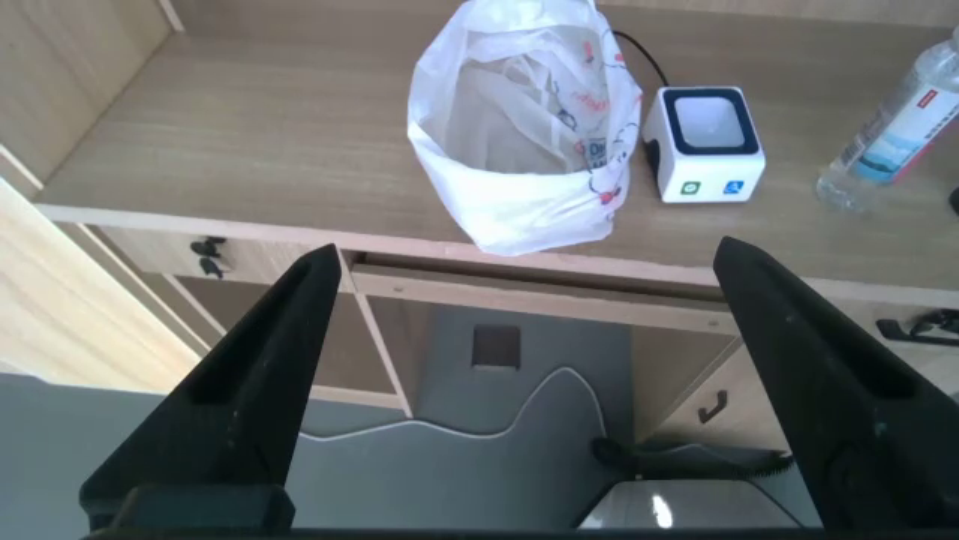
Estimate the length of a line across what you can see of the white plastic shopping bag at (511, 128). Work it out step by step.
Actual size: about 20.9 cm
Opposite edges: (408, 128), (639, 128)
Apparent size = 639 - 408 = 231 px
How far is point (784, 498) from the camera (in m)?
1.049
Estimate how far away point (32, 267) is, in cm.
63.6
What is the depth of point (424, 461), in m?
1.034
